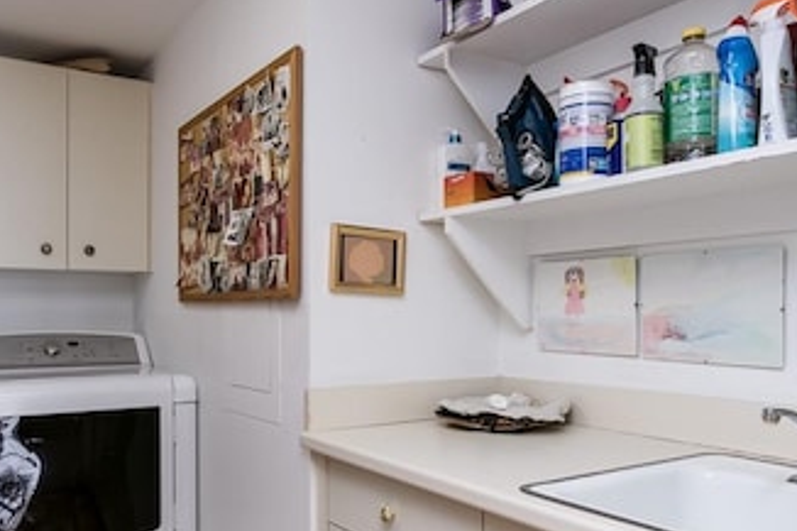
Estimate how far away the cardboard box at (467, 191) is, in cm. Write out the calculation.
Edge pixels: (443, 204), (499, 194)
Actual size ~ 14.1 cm
Size in the image = sqrt((499 - 443)**2 + (204 - 194)**2) = 57 px
Focal length ~ 680 px
Depth = focal length * actual size / size in the image = 680 * 14.1 / 57 = 168.2 cm
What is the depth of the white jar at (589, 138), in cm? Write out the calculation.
Edge pixels: (583, 80), (583, 178)
Actual size ~ 20.4 cm
Size in the image = 178 - 80 = 98 px
Depth = focal length * actual size / size in the image = 680 * 20.4 / 98 = 141.6 cm
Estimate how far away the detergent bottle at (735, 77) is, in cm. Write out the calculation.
Edge pixels: (738, 17), (737, 150)
Actual size ~ 22.5 cm
Size in the image = sqrt((738 - 737)**2 + (150 - 17)**2) = 133 px
Depth = focal length * actual size / size in the image = 680 * 22.5 / 133 = 115.0 cm
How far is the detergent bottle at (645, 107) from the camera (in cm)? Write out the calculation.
Edge pixels: (639, 43), (643, 169)
Actual size ~ 24.7 cm
Size in the image = sqrt((643 - 639)**2 + (169 - 43)**2) = 126 px
Depth = focal length * actual size / size in the image = 680 * 24.7 / 126 = 133.3 cm
